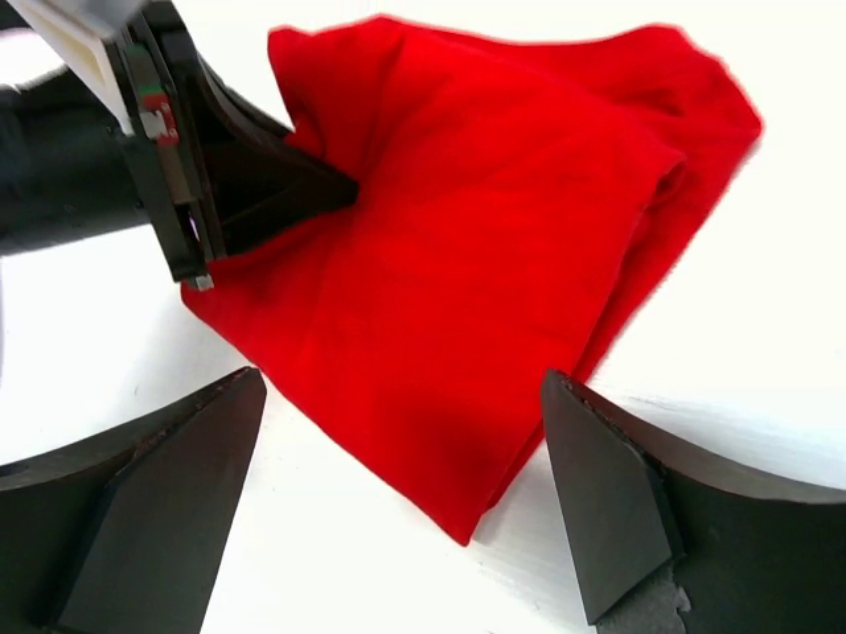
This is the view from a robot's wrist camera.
How far ahead of your fingertips is the red cloth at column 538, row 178, counting only the way the gripper faces? [meters] Round it. Use a full sentence.
Answer:
For the fingertips to be even with the red cloth, the arm must advance 0.12 m.
Could you work out how far sideways the hand must move to line up with the red cloth? [meters] Round it. Use a full sentence.
Answer:
The lateral move that lines the hand up with the red cloth is 0.06 m right.
